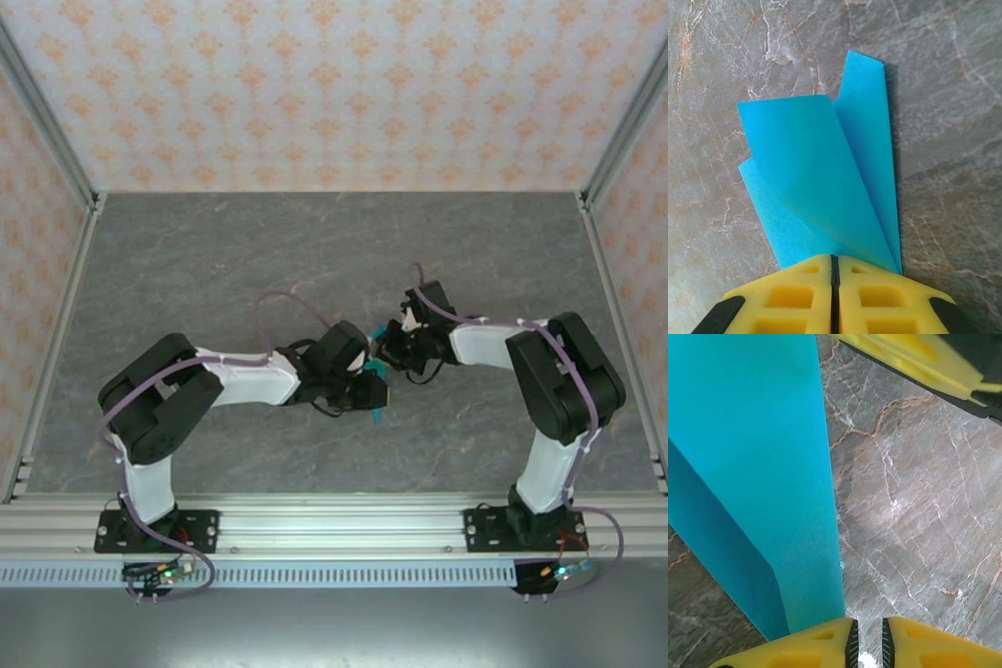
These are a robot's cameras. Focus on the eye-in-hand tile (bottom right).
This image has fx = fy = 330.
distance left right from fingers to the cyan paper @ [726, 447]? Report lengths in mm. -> 31 millimeters left.
